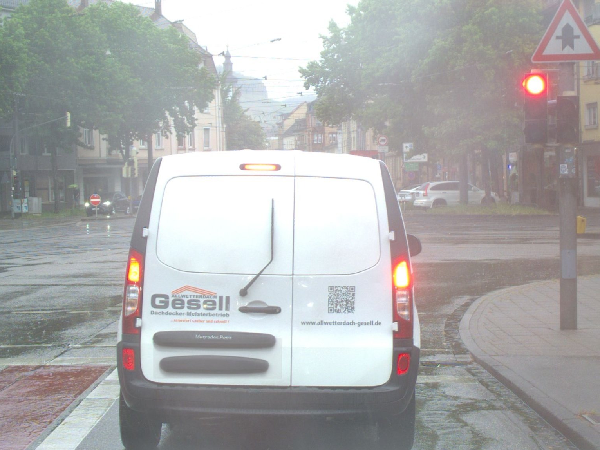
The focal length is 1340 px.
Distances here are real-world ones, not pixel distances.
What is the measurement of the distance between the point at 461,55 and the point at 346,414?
55563 mm

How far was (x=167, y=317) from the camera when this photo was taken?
7.45m

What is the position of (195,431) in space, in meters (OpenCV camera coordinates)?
(-0.58, 1.14, 7.47)

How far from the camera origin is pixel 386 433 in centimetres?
766

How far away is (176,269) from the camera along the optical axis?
749cm

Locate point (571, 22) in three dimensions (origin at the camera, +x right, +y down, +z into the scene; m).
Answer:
(3.09, -2.30, 15.25)

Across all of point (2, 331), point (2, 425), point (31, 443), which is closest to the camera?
point (2, 331)

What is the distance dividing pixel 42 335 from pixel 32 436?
55 cm

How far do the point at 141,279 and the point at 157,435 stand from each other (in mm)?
873

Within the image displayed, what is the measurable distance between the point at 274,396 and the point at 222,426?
0.35 m

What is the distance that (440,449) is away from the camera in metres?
7.28

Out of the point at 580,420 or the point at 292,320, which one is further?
the point at 580,420

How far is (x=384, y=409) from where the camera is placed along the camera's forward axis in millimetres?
7352

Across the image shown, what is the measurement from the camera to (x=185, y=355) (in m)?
7.44

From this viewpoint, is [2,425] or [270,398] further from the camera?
[2,425]

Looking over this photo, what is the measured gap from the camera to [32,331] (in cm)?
740

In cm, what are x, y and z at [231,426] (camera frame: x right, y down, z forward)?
(-38, 110, 739)

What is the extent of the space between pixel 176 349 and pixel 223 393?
1.16ft

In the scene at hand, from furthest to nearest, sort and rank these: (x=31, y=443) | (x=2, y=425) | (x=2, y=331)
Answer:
(x=2, y=425) → (x=31, y=443) → (x=2, y=331)

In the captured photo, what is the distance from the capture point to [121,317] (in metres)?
7.59

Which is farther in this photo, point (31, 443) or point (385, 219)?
point (31, 443)

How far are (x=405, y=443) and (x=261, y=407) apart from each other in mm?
843

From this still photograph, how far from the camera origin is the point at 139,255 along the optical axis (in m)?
7.48
